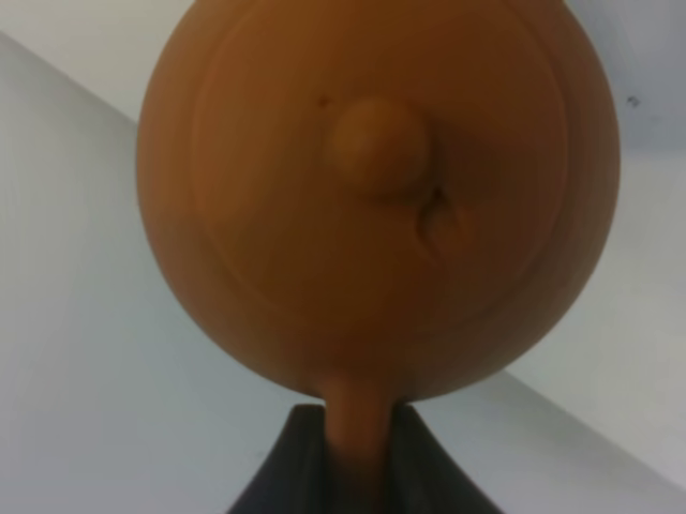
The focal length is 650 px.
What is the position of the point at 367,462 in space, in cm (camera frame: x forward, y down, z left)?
(9.4, 3.0, -0.4)

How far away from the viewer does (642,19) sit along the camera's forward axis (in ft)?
0.619

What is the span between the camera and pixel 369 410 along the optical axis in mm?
95

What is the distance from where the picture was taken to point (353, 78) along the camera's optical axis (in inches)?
3.51

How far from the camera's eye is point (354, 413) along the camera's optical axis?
0.095 metres

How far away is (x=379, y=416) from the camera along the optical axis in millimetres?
95

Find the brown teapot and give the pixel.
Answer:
[374, 194]

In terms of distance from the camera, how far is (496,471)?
353 mm

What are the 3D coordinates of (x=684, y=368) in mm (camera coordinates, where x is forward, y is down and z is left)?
(280, 49, -146)

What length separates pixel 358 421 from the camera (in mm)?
94

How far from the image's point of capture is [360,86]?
89mm
